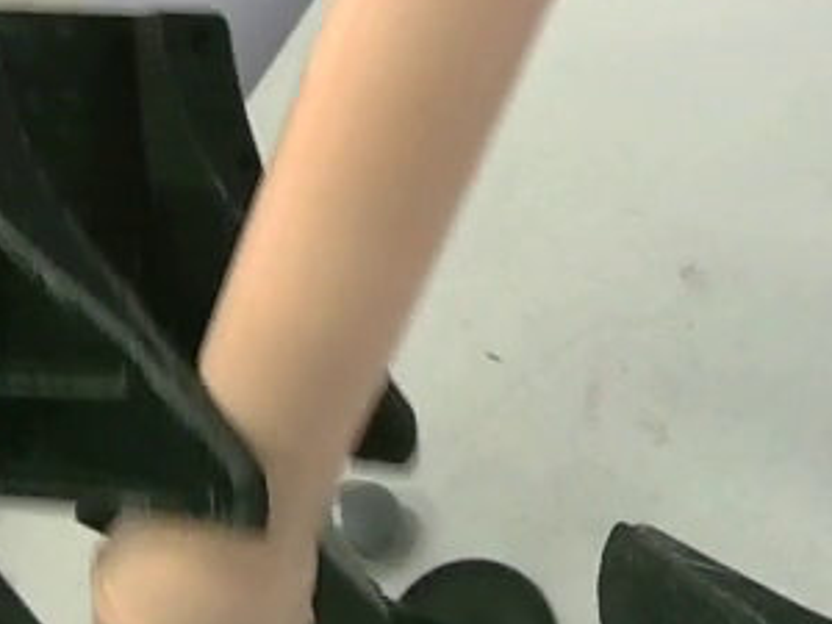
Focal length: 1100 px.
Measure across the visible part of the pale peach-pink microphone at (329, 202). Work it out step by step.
Real size ≈ 3.1 cm
Edge pixels: (267, 178), (439, 247)
Size in the image = sqrt((439 - 267)^2 + (247 - 178)^2) = 185 px
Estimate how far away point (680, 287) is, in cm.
63.3
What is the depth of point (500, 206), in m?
0.744
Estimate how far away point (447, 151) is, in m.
0.174
